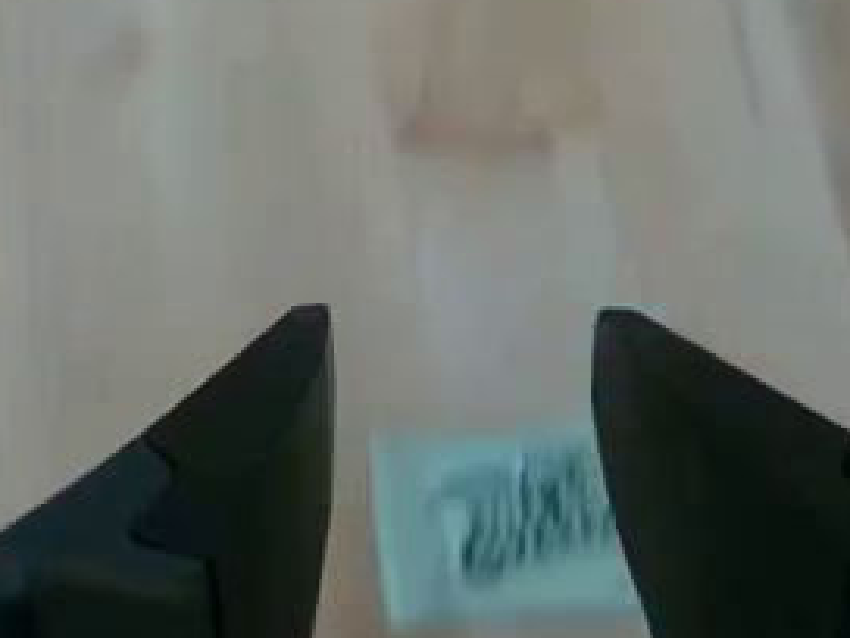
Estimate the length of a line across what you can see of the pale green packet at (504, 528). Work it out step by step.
Real size ≈ 3.4 cm
Edge pixels: (498, 437), (510, 617)
Size in pixels = √((510 - 498)² + (617 - 437)²) = 180 px
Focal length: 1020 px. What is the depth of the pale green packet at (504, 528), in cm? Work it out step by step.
Distance = focal length · real size / size in pixels = 1020 · 3.4 / 180 = 19.3 cm
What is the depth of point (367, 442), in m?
0.202
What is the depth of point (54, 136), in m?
0.217
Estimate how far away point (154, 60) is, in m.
0.221
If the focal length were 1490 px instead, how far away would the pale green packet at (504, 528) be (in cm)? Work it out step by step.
Distance = focal length · real size / size in pixels = 1490 · 3.4 / 180 = 28.1 cm
